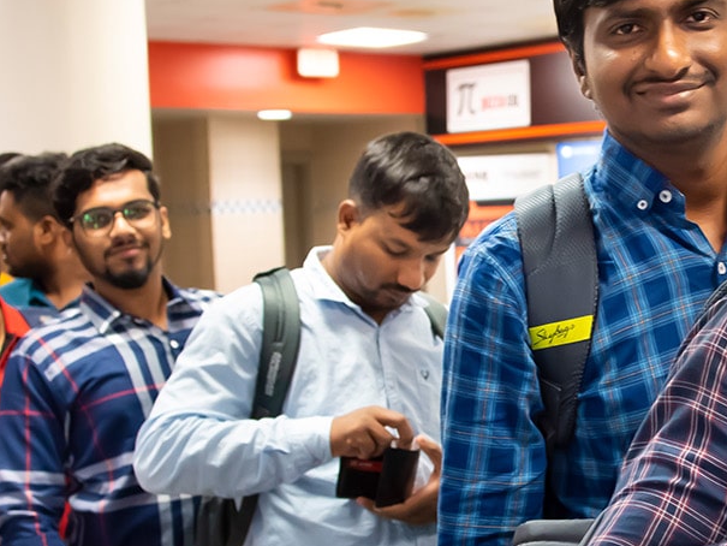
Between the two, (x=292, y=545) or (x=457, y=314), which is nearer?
(x=457, y=314)

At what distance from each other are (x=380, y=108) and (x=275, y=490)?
40.1 ft

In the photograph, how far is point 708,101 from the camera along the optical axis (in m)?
1.50

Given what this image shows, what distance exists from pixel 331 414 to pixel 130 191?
677 mm

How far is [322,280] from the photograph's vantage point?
8.22ft

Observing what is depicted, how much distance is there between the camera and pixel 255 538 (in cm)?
244

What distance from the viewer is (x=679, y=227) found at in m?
1.54

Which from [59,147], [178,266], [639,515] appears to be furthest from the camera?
[178,266]

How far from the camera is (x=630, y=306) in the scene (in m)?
1.50

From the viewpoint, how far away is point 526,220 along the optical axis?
156 centimetres

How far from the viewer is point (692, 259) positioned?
1.52 metres

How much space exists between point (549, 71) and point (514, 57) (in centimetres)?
51

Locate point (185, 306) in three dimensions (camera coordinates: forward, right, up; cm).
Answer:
(289, -35, -7)

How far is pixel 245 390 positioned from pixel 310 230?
15660mm

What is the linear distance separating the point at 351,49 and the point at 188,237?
303 centimetres

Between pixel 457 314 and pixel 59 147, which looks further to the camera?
pixel 59 147

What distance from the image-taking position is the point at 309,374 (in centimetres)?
246

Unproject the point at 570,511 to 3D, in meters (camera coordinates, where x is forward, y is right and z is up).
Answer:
(1.52, 0.23, -0.26)

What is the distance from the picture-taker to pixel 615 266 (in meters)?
1.53

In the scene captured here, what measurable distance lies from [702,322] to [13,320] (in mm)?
2245

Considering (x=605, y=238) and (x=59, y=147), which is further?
(x=59, y=147)

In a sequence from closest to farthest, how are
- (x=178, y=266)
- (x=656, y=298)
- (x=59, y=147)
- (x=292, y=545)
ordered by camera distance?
1. (x=656, y=298)
2. (x=292, y=545)
3. (x=59, y=147)
4. (x=178, y=266)

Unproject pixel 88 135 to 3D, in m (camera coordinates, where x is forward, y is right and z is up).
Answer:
(6.04, -1.12, 0.56)
